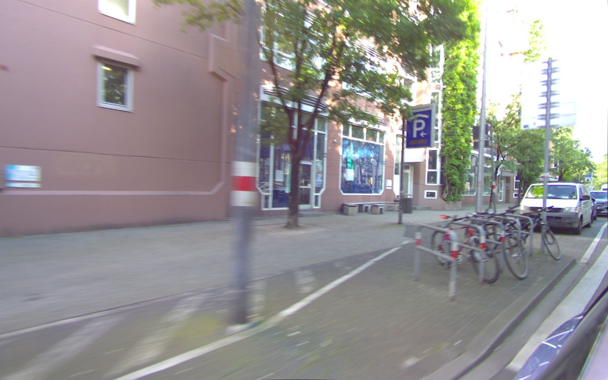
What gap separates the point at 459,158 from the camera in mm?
20089

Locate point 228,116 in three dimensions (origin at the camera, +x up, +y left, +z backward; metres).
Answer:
(2.47, 2.63, -11.54)

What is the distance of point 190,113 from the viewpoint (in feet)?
35.2

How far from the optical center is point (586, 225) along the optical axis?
1352 centimetres

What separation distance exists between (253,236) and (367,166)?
1061 centimetres

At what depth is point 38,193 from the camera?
800 cm

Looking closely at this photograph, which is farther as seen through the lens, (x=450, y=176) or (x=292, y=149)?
(x=450, y=176)

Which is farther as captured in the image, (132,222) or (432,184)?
(432,184)

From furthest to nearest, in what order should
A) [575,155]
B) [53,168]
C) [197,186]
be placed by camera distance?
1. [575,155]
2. [197,186]
3. [53,168]

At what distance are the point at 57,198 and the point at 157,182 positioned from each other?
260 cm

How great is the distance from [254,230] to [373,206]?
8289 millimetres

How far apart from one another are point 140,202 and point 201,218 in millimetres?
2089

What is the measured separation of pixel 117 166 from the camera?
30.5ft

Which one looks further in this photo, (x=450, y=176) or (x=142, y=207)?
(x=450, y=176)

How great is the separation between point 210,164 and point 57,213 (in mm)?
4583

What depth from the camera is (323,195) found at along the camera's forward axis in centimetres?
1506

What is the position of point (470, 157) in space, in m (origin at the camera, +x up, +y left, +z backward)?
(2.04, -12.70, -23.45)

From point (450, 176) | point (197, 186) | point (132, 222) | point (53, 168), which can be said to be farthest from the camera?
point (450, 176)

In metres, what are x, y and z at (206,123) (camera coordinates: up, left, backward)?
(2.13, 3.30, -11.13)

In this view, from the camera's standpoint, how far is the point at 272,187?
13128mm

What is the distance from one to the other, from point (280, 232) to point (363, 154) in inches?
382

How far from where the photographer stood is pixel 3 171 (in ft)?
24.9

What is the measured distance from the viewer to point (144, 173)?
9783 mm
